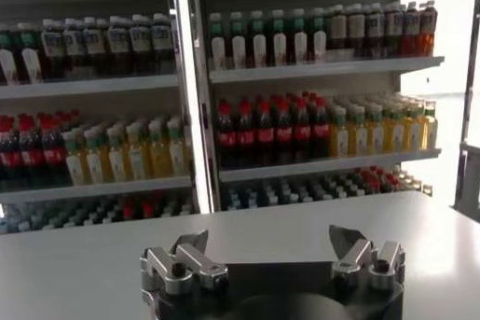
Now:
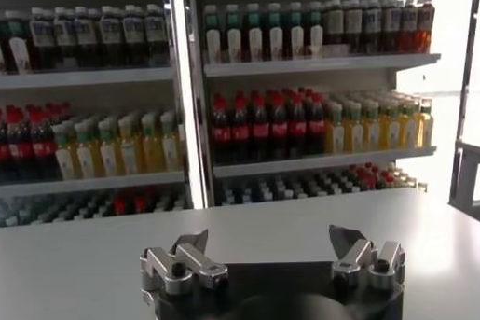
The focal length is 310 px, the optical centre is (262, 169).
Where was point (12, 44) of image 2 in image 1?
[24, 54]
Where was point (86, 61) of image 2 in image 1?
[94, 69]
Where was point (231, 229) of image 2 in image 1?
[237, 233]
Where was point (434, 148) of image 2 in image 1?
[439, 151]
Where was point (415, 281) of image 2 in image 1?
[416, 282]
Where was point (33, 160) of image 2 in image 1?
[44, 167]
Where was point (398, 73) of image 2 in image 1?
[402, 76]
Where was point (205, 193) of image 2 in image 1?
[211, 197]
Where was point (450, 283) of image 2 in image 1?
[451, 284]
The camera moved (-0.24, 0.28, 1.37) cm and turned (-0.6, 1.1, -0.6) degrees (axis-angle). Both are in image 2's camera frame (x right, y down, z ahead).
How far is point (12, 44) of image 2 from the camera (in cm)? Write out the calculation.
Match in image 1: (24, 54)
Lens distortion: small
With the camera's turn undone = (24, 54) rotated by (0.6, -1.1, 0.6) degrees = (15, 46)
Disparity in x = 15 - 12 = 3 px, too small to triangulate
Estimated depth ≈ 98.5 cm
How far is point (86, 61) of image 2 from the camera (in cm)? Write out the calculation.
Match in image 1: (94, 69)
Lens distortion: small
With the camera's turn undone = (94, 69) rotated by (0.6, -1.1, 0.6) degrees = (87, 62)
Disparity in x = 87 - 86 = 1 px, too small to triangulate
Estimated depth ≈ 104.7 cm
